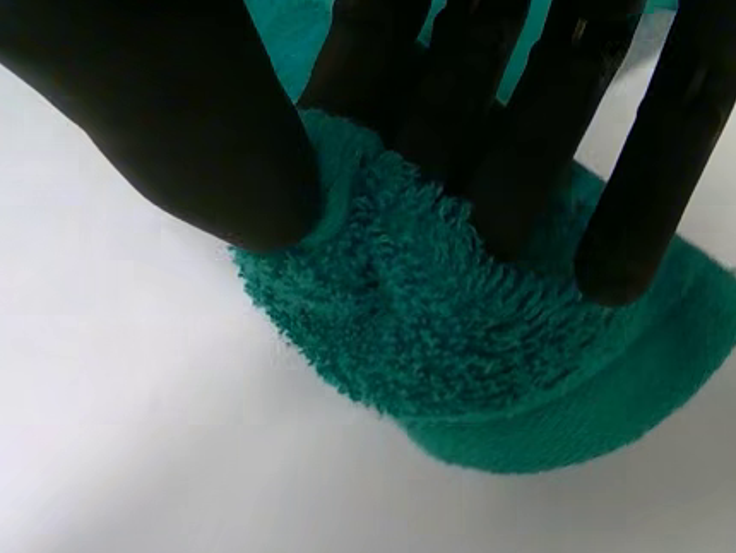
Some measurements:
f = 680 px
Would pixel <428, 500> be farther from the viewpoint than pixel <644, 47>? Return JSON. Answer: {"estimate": false}
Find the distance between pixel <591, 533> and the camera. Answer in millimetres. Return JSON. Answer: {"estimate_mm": 175}
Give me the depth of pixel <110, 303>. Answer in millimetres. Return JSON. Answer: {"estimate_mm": 215}
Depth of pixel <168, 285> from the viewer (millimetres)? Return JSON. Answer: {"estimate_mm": 214}
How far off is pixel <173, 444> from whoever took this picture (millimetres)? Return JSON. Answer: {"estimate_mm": 196}
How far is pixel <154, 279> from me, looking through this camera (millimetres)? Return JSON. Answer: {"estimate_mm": 216}
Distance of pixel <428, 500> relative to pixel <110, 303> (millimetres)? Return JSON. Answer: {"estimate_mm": 115}
